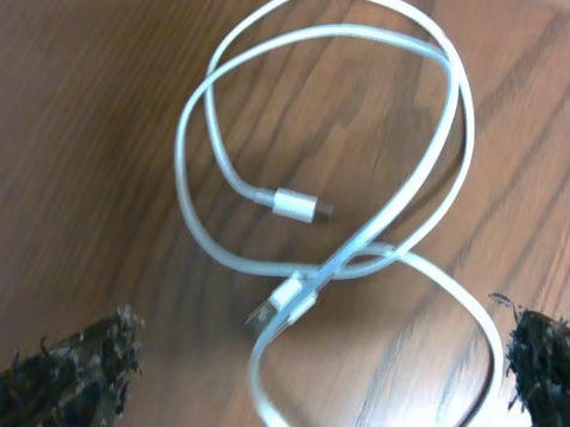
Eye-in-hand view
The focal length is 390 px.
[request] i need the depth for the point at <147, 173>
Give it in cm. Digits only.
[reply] 17.0
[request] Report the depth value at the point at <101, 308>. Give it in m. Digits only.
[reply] 0.162
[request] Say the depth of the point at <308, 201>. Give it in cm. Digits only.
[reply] 15.7
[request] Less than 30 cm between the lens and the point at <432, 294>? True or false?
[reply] true
